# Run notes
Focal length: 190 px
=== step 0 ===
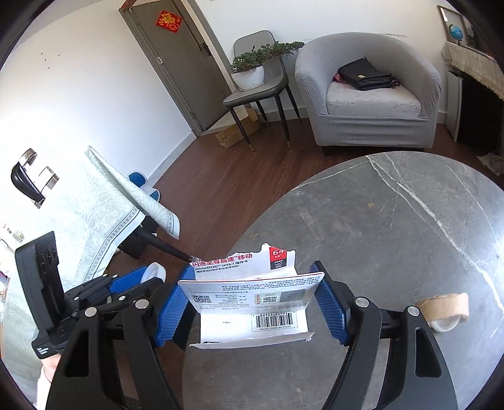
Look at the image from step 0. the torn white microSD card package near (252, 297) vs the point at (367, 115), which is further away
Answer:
point at (367, 115)
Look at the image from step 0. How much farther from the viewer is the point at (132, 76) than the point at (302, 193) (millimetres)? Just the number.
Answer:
1082
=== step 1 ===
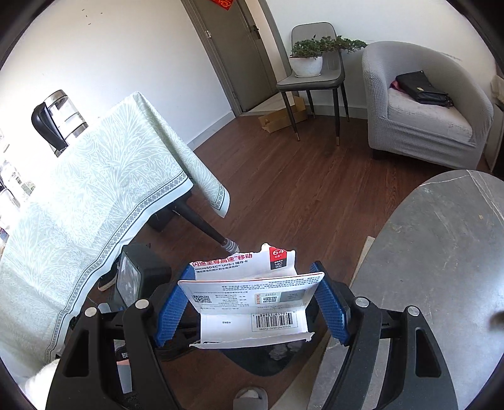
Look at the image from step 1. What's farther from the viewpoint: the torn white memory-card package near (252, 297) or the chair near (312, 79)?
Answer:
chair
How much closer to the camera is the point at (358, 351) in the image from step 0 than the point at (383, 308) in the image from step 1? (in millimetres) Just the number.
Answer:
67
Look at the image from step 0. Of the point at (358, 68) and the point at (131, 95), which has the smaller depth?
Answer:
point at (358, 68)
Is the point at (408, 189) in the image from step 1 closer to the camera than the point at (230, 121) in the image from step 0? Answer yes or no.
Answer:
Yes.
